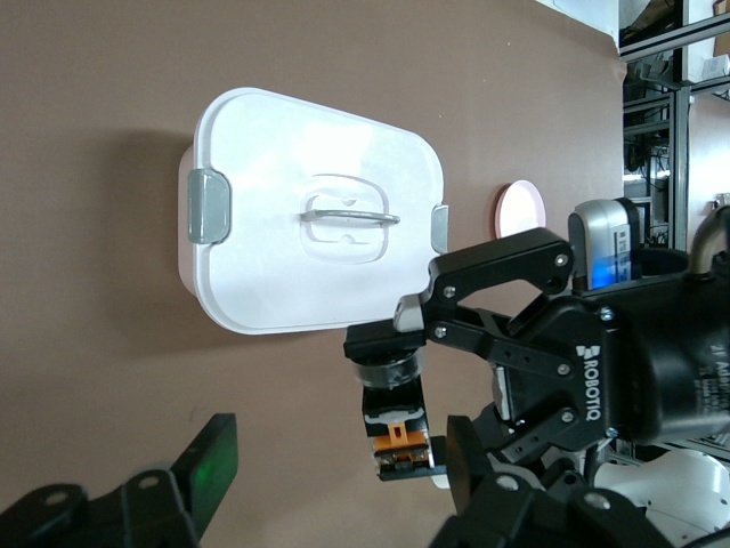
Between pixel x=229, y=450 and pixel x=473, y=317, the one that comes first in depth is pixel x=229, y=450.
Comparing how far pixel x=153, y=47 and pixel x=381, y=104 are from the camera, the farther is pixel x=381, y=104.
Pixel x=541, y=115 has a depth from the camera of 102 cm.
